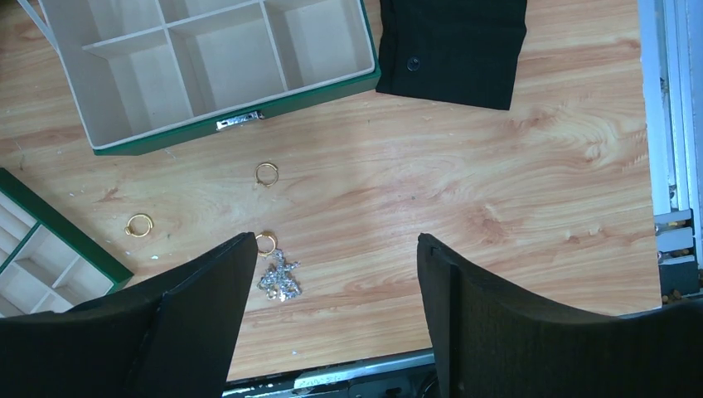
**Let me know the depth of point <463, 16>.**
~31.0 cm.

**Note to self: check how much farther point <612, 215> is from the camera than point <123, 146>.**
~6.6 cm.

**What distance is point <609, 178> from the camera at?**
~33.5 cm.

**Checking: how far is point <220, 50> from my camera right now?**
~31.4 cm.

